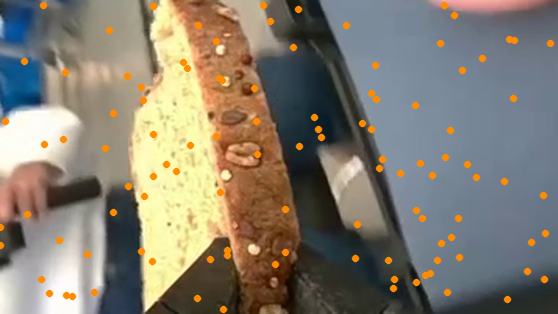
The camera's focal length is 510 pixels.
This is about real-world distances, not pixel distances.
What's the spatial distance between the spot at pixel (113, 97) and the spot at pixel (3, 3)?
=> 1.27 metres
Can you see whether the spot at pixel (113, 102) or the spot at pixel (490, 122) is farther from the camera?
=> The spot at pixel (113, 102)
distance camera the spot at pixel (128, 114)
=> 2.83 metres
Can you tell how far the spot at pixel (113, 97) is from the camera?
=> 3.00 metres
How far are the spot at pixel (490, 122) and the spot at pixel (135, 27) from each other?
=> 2.75 metres
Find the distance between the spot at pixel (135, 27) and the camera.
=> 2.82 metres
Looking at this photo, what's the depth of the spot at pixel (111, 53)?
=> 3.06 metres
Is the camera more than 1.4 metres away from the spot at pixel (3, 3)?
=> Yes
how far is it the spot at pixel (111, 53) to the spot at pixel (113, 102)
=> 0.32 metres
